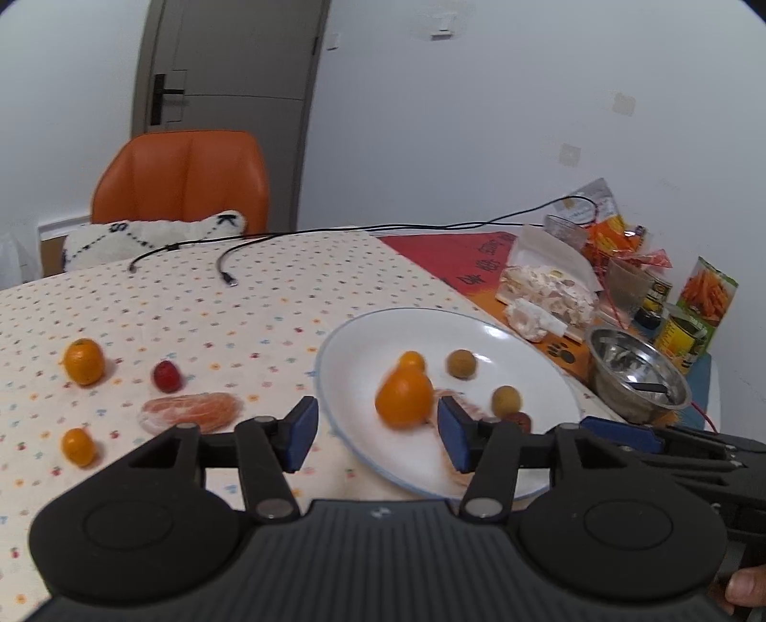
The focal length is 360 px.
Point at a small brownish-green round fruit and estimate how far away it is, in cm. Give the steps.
Location: (461, 363)
Edges: (446, 364), (476, 364)
Size in the image = 476 - 446 = 30 px
Physical size: about 2.7 cm
Depth = focal length * physical size / size in the image = 360 * 2.7 / 30 = 32.4 cm
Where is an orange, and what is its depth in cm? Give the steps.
Location: (405, 396)
Edges: (404, 367), (404, 428)
Size in the image = 428 - 367 = 61 px
Physical size: about 4.3 cm
Depth = focal length * physical size / size in the image = 360 * 4.3 / 61 = 25.4 cm
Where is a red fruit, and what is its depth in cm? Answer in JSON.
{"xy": [166, 376], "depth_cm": 23.2}
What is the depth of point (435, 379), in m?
0.304
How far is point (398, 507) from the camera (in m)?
0.060
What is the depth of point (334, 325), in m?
0.362
